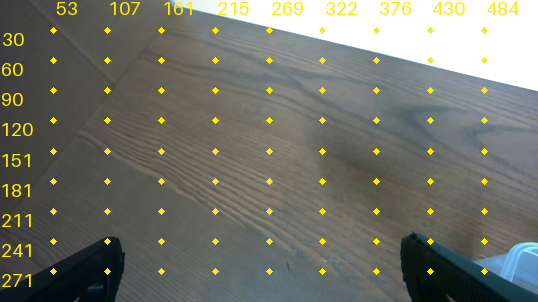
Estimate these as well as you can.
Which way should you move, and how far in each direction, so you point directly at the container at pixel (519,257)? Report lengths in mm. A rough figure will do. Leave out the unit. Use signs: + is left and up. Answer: (-209, -108)
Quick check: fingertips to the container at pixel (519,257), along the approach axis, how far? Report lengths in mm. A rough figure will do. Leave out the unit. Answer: 94
